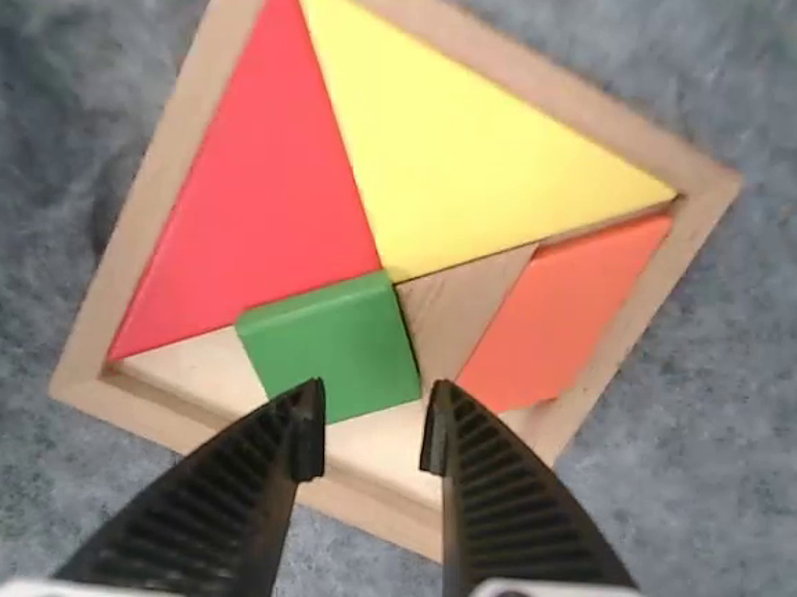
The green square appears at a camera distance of 0.148m.
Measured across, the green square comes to 0.037m.
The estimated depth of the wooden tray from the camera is 0.142m.
